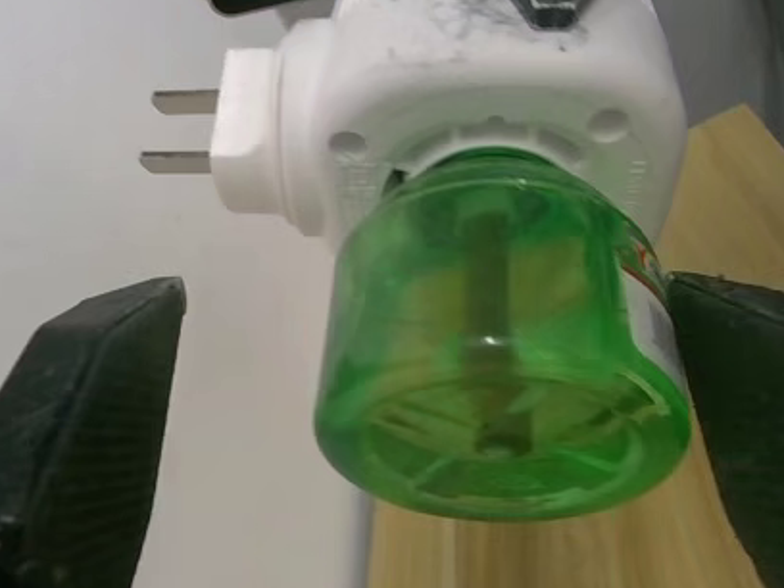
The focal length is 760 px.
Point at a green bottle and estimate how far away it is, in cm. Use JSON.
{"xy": [504, 381], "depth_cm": 8.3}
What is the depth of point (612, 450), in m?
0.09
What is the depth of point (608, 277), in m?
0.09
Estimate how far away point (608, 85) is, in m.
0.10
